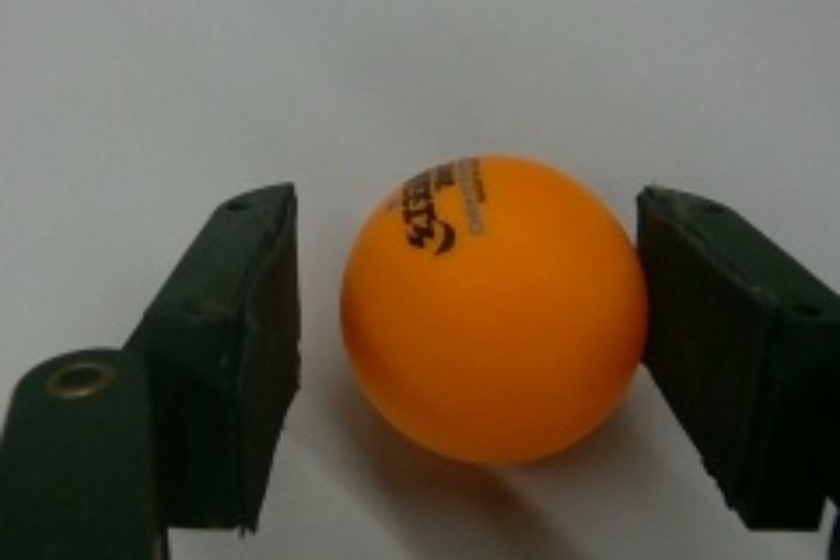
The camera is separated from the orange ball near <491, 309> by 7.5 cm.
Edge to edge, the orange ball near <491, 309> spans 3.2 cm.
